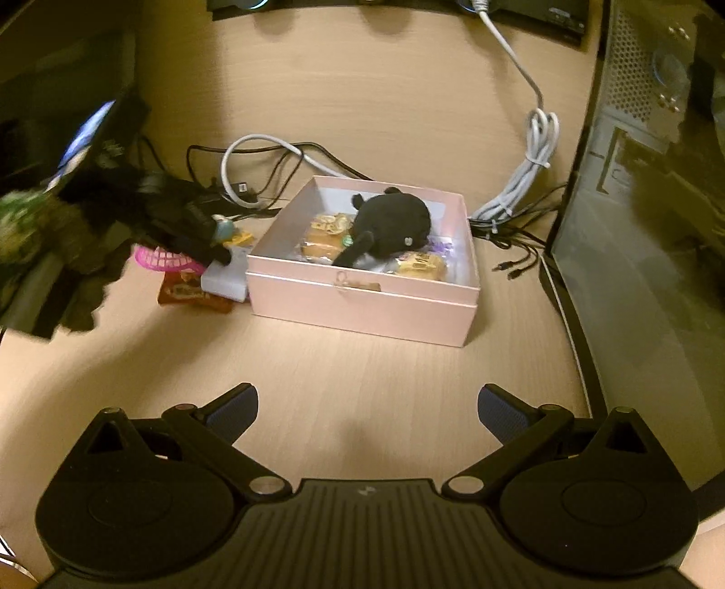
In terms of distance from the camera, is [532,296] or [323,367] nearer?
[323,367]

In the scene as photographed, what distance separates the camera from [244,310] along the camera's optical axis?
331 mm

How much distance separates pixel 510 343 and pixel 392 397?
5.52 inches

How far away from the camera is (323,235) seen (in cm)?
36.1

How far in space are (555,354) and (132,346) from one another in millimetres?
438

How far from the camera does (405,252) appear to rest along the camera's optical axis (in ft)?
1.213

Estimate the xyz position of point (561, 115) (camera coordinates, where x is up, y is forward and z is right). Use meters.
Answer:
(0.263, 0.324, 0.270)

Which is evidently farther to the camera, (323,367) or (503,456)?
(323,367)

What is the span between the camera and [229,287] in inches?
12.22

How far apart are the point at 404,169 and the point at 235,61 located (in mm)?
300

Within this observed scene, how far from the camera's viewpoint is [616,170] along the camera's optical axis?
227 mm

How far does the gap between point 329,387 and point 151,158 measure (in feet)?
1.755

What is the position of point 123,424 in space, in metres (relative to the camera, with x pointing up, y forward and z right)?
(-0.027, 0.065, -0.058)

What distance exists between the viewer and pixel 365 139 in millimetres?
415

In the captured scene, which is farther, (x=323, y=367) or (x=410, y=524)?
(x=323, y=367)

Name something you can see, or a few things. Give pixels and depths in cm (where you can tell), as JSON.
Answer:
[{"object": "bundled grey cable", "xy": [525, 181]}, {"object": "brown snack packet", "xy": [193, 295], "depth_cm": 32.1}, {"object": "computer case", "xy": [635, 226], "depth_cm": 20.3}, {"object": "pink box", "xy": [362, 303], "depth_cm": 29.0}, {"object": "black plush toy", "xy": [389, 222], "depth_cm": 36.1}]

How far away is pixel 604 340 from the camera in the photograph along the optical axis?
0.768 ft

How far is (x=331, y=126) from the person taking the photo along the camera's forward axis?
41.0 cm
